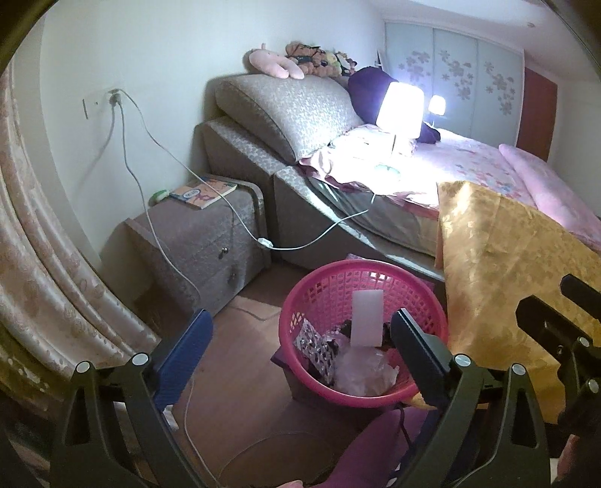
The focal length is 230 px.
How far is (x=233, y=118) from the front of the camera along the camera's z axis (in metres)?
0.872

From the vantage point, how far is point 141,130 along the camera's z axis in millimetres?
652

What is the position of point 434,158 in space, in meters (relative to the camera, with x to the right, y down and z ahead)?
(0.709, -0.484, 1.005)

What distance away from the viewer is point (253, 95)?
776 mm

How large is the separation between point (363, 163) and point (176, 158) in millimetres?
797

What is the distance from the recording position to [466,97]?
2.142 meters

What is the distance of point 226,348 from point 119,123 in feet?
3.114

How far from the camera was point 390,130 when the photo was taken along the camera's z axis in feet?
2.227

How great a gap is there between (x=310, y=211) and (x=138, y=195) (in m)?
0.694

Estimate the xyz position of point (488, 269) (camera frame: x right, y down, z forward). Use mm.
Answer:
(240, 25, 224)

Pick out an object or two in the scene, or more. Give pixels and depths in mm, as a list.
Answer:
- bed (470,165): 962 mm
- floor (240,357): 768 mm

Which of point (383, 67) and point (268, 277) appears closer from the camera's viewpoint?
point (268, 277)

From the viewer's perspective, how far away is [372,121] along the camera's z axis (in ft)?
4.150

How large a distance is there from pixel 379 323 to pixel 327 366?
98mm

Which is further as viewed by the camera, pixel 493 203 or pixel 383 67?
pixel 383 67

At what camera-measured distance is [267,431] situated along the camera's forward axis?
0.563 m

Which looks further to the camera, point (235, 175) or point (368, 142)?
point (368, 142)

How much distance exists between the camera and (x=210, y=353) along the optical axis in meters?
0.774
